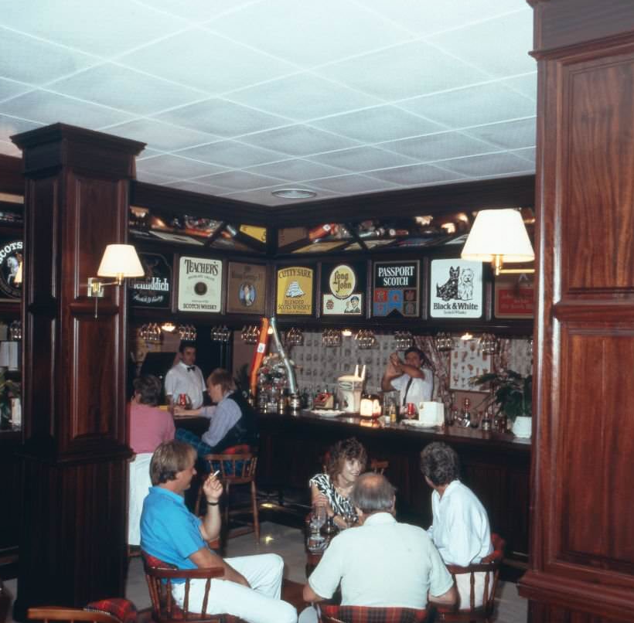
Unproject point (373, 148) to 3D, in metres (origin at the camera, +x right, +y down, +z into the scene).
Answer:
(0.39, -1.14, 5.30)

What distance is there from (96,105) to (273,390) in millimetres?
4357

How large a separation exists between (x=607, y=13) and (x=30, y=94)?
3.08m

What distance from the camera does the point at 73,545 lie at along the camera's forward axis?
485cm

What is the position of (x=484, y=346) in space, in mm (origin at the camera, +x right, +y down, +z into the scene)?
(1590, 334, 7143)

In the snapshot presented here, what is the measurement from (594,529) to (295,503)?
17.0 feet

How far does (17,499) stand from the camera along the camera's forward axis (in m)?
5.87

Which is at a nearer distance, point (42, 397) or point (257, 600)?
point (257, 600)

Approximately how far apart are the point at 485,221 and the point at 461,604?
6.66 feet

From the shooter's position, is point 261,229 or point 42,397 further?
point 261,229

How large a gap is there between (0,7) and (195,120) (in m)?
1.68

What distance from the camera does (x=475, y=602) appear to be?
3949mm

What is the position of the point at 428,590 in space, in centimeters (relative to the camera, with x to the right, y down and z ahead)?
(49, 123, 332)

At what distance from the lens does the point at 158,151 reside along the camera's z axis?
5.60 meters

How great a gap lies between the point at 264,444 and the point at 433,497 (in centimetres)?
351

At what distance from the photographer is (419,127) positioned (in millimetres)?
4666

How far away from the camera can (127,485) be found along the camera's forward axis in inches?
207

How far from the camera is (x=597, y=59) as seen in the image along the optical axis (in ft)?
8.21

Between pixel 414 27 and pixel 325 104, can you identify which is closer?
pixel 414 27

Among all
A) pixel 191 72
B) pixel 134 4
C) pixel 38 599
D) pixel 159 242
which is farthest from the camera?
pixel 159 242

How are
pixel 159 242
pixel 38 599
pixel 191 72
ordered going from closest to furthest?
pixel 191 72, pixel 38 599, pixel 159 242

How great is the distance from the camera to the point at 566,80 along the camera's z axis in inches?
101

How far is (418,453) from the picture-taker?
251 inches
